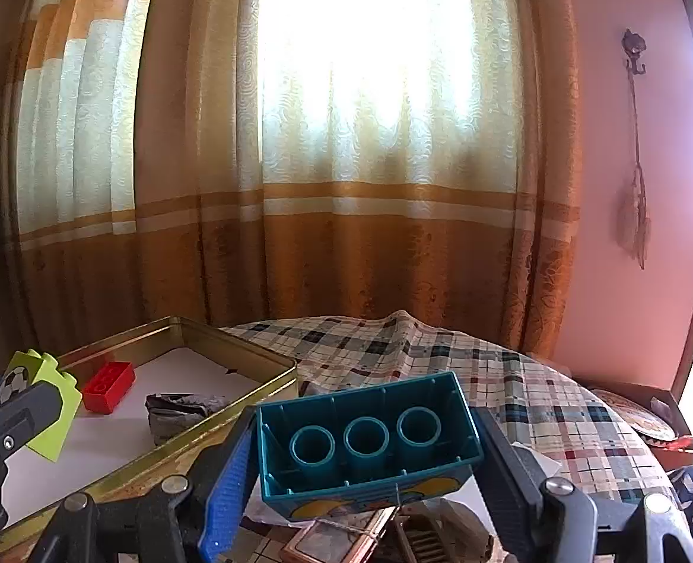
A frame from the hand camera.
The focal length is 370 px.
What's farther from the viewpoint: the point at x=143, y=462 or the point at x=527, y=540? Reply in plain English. My answer is the point at x=143, y=462.
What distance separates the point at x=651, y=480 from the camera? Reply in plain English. 16.0 cm or so.
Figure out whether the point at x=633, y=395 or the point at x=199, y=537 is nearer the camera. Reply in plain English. The point at x=199, y=537.
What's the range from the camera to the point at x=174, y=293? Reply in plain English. Looks like 78.0 cm.
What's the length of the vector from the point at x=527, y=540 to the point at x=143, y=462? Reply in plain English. Looks like 19.3 cm.
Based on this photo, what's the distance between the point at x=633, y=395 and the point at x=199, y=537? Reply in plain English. I get 97.8 cm.
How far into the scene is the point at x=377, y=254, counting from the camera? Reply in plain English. It's 71.8 cm away.
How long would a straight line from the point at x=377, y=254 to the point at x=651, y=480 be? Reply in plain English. Roughly 61.0 cm in a straight line.
